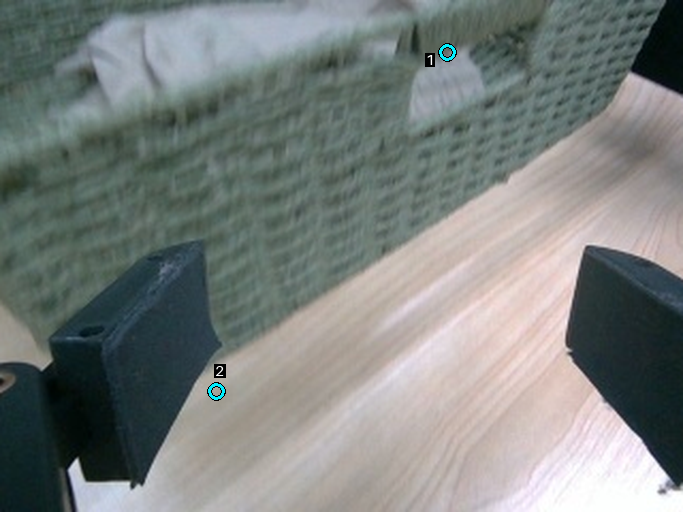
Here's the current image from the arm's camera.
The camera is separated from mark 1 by 0.177 m.
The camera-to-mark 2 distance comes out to 0.194 m.
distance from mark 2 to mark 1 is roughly 0.164 m
